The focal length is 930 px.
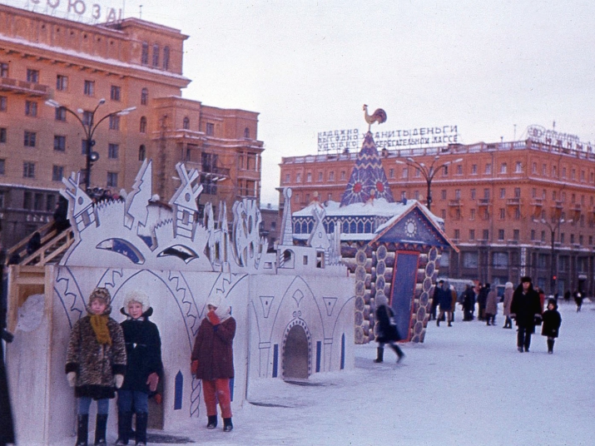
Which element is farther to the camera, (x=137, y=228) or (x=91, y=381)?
(x=137, y=228)

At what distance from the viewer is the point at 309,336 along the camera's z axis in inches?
604

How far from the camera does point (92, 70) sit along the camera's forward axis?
59185 millimetres

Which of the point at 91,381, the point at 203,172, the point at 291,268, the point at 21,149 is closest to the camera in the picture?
the point at 91,381

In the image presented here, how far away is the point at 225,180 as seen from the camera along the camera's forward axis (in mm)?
70461

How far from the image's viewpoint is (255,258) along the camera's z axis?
14.6 metres

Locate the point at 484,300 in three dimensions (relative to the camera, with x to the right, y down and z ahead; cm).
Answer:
(759, 316, 3793)

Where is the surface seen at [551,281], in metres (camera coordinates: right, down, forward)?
(21.30, 4.92, 78.54)

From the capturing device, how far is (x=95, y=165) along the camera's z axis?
5887 centimetres

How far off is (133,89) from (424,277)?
42854 millimetres

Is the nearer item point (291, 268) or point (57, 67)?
point (291, 268)

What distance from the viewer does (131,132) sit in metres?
62.0

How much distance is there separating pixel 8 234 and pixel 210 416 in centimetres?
4563

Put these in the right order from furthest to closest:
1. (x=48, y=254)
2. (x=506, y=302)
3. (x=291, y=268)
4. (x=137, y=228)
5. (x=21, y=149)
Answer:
1. (x=21, y=149)
2. (x=506, y=302)
3. (x=48, y=254)
4. (x=291, y=268)
5. (x=137, y=228)

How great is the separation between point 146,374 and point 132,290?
2.80 ft

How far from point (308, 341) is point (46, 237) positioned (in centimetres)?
903

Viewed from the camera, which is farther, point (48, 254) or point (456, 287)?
point (456, 287)

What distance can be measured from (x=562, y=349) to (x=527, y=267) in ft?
183

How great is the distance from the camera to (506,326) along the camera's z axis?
3218cm

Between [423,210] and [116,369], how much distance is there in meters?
15.3

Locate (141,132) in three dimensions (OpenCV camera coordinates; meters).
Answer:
(-10.58, -6.11, 63.08)

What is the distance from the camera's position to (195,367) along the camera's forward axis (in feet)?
33.0

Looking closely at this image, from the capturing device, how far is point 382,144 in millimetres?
79557
